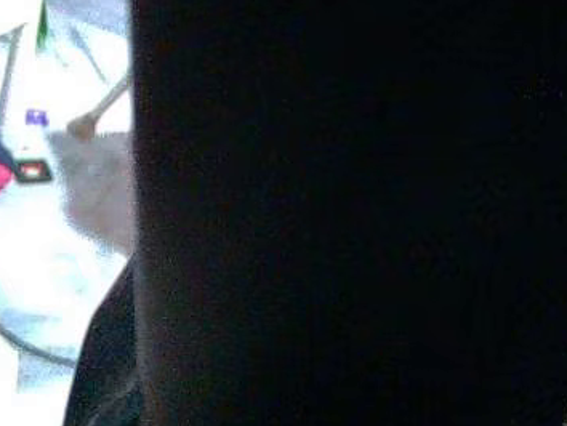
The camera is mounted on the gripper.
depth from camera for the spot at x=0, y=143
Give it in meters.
1.223m.
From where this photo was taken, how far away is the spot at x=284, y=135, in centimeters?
5.5cm.
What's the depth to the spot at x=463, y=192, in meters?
0.056m.
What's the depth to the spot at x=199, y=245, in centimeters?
6.2cm.
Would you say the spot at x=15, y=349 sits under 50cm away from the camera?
No.
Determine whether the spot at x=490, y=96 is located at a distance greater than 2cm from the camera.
Yes.
